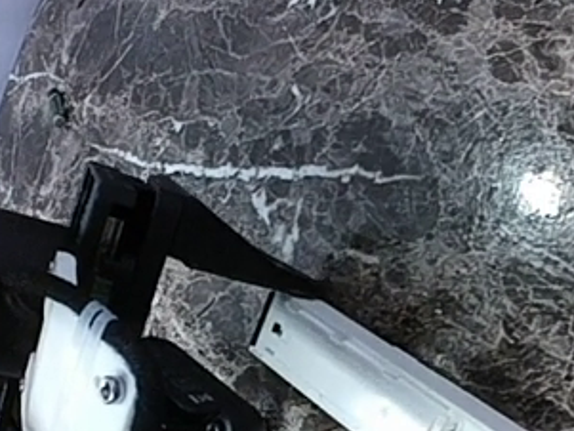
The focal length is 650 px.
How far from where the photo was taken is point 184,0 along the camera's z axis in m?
0.404

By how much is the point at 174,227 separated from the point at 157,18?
266 millimetres

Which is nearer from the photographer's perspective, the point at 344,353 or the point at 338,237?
the point at 344,353

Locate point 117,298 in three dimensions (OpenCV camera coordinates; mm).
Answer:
(-53, 25, 197)

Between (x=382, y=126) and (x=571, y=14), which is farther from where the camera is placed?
(x=382, y=126)

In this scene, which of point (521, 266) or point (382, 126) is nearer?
point (521, 266)

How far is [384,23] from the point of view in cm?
27.4

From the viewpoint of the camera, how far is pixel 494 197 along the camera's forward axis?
21.9 centimetres

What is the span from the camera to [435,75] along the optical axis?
249 millimetres

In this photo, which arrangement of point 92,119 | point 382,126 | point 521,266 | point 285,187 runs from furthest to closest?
point 92,119 > point 285,187 > point 382,126 > point 521,266

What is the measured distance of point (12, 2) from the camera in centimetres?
63.8

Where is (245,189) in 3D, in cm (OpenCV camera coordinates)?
(-2.0, -1.2, 31.5)

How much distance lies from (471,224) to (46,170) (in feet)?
1.250

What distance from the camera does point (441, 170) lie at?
0.237 meters

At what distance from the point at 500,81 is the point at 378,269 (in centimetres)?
8.5

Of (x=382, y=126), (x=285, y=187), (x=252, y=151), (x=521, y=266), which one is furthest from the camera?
(x=252, y=151)

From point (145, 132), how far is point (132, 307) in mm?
216

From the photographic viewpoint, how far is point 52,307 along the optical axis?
172 mm

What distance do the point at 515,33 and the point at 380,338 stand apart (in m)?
0.124

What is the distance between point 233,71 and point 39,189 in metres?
0.241

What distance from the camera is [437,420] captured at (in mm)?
191

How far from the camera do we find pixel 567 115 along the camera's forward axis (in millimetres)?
205

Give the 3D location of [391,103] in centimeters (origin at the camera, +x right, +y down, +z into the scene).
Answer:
(4.2, -4.6, 26.2)
